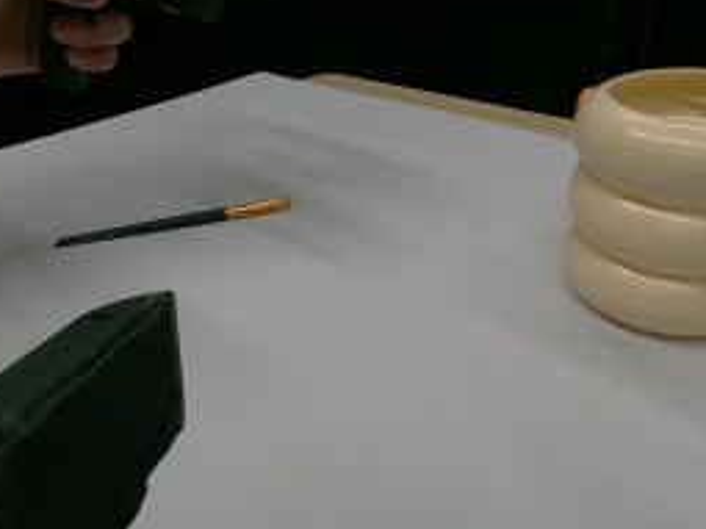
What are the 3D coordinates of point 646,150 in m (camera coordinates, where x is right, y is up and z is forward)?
(0.113, 0.044, 0.221)

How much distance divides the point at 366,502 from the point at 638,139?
17.0cm

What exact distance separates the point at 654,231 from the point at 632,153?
3.3 centimetres

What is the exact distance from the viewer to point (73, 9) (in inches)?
13.21

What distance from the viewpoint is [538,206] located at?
379 mm

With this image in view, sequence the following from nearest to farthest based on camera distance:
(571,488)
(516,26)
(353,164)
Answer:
(571,488) < (353,164) < (516,26)

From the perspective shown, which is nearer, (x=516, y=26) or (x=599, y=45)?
(x=516, y=26)

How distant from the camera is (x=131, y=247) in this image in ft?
1.28

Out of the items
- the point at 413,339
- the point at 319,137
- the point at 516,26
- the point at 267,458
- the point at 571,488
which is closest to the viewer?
the point at 571,488

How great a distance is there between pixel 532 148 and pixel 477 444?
29.8cm

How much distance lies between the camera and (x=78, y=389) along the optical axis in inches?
2.73

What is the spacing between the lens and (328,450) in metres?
0.23

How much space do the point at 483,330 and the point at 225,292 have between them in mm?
142

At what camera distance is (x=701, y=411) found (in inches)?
8.70

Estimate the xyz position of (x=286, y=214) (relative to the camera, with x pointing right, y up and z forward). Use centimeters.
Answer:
(-4.3, 3.3, 40.6)

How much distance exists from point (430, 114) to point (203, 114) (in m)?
0.23

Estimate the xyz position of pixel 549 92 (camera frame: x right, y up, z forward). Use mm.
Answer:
(477, 416, 1415)

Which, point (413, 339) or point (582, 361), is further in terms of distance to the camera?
point (413, 339)

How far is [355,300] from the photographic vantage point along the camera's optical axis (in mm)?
313

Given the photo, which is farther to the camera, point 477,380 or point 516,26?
point 516,26

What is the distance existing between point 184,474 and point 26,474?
0.592 ft

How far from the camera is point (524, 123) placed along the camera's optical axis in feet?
1.85

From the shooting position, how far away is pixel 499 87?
1492mm
